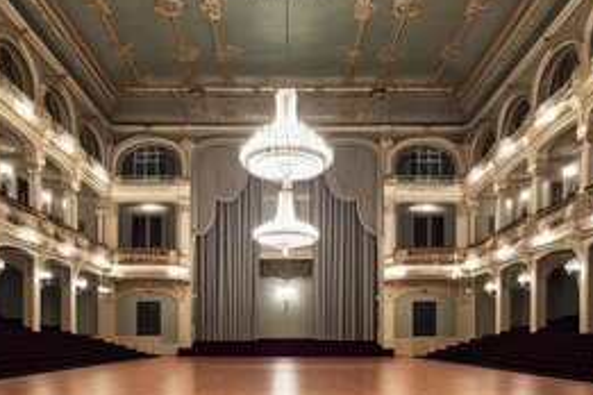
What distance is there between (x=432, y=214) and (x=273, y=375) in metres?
13.3

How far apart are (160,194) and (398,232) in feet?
26.5

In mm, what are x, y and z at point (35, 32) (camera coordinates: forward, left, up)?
(16238, 6150, 3884)

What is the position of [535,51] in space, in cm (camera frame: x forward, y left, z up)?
(1678, -569, 353)

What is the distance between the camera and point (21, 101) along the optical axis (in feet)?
50.5

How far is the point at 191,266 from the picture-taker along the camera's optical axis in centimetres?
2341

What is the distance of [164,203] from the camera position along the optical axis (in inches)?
929

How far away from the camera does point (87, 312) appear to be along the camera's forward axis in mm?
22884

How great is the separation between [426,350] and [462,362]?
16.3ft

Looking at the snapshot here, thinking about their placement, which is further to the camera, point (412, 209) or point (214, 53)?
point (412, 209)

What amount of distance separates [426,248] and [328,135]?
482cm

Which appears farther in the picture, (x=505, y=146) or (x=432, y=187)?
(x=432, y=187)

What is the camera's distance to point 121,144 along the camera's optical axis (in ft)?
76.8

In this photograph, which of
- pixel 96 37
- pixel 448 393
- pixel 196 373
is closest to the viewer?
pixel 448 393

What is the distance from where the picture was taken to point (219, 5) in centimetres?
1595

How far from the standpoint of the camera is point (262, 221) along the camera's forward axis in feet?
77.9

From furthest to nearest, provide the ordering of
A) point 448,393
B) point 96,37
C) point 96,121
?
point 96,121 > point 96,37 > point 448,393

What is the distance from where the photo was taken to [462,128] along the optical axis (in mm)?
23302

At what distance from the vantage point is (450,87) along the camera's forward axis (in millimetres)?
22287

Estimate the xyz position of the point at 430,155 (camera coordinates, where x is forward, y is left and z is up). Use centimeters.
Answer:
(2419, -454, 149)

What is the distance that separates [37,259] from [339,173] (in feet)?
34.3

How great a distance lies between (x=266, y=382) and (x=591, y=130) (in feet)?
27.5

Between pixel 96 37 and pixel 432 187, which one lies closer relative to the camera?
pixel 96 37
